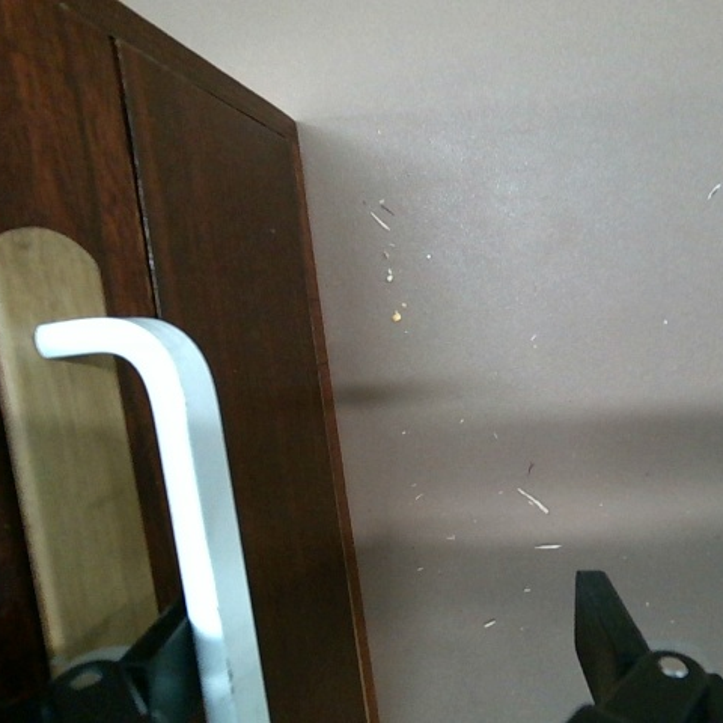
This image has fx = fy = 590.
| in-plane offset from the gripper's centerline to the drawer handle at (184, 499) | Left by 43 millimetres, up by 39 millimetres |
